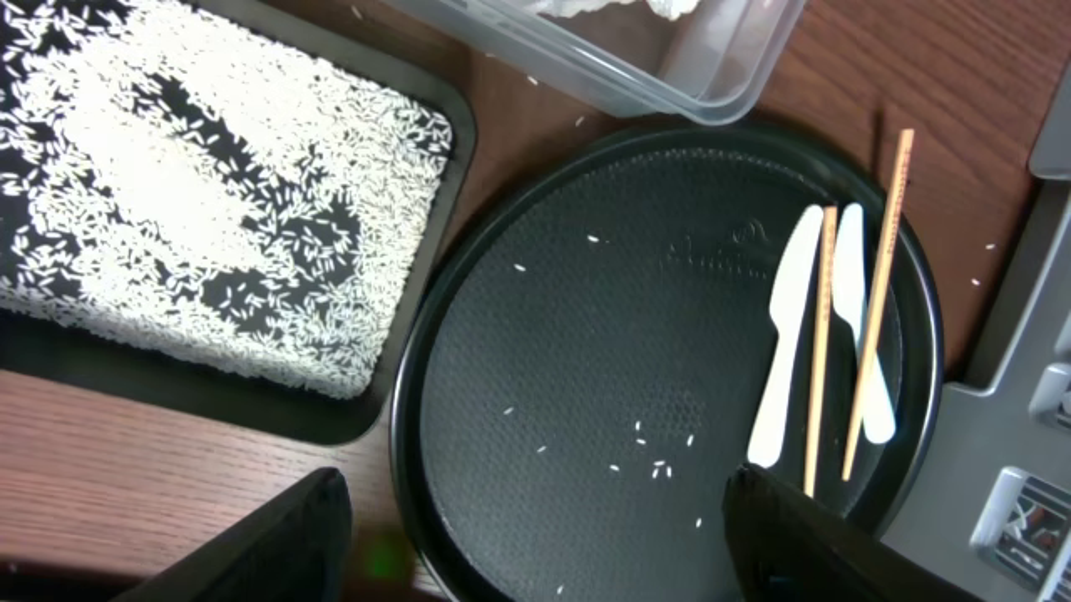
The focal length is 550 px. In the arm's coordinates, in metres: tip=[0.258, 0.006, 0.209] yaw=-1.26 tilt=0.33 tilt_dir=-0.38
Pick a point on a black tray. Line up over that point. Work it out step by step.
Black tray: pixel (51, 352)
Spot straight below the gripper: (454, 288)
Error right in the picture ≈ -0.191 m
Error up in the picture ≈ -0.025 m
Picture right, in the arm's axes = (cos(yaw), sin(yaw)) = (cos(-1.26), sin(-1.26)) = (0.306, -0.952)
Picture up, in the arm's axes = (-sin(yaw), cos(yaw)) = (0.952, 0.306)
Move = error right × picture right + error up × picture up = -0.191 × (0.306, -0.952) + (-0.025) × (0.952, 0.306) = (-0.082, 0.174) m
Goal = tip + move = (0.258, 0.006) + (-0.082, 0.174) = (0.176, 0.180) m
Length of the move = √((-0.082)² + 0.174²) = 0.192 m
Lined up already (within 0.02 m)? 0.192 ≥ 0.02, so no
